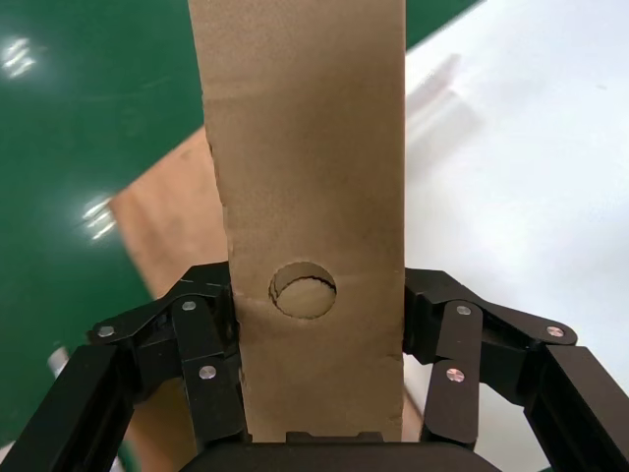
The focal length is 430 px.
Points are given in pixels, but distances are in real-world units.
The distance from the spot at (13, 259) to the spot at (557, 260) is 0.835 metres.
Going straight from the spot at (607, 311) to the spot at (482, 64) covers 0.355 metres.
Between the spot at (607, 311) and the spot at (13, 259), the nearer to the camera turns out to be the spot at (607, 311).
